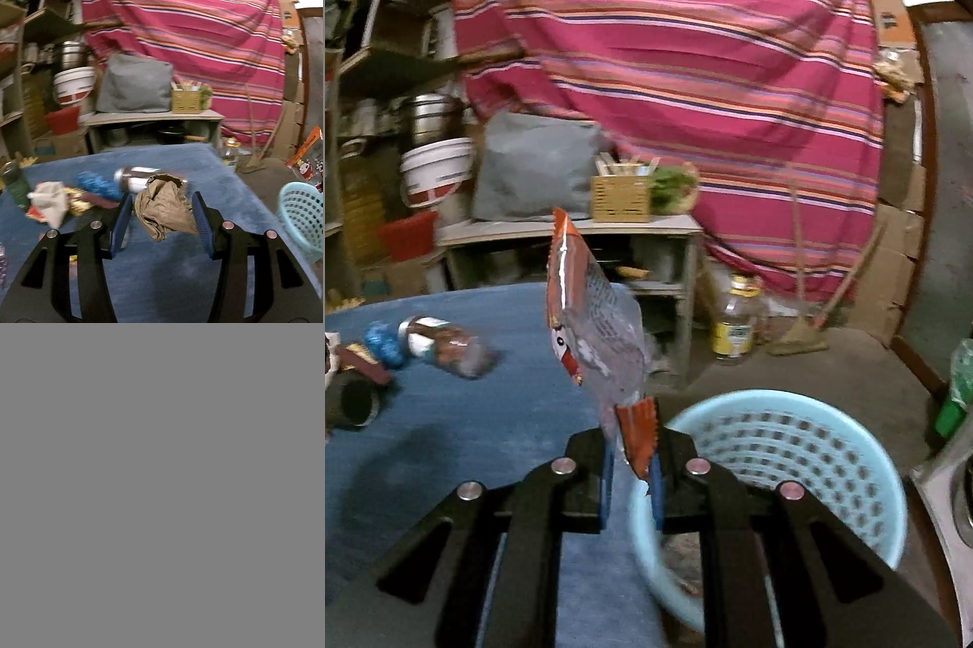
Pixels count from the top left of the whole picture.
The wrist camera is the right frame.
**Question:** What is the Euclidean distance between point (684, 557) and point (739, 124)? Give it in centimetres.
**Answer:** ~129.1 centimetres

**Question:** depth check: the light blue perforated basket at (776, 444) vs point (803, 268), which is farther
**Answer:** My answer is point (803, 268).

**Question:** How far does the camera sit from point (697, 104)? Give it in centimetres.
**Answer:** Around 92.1 centimetres.

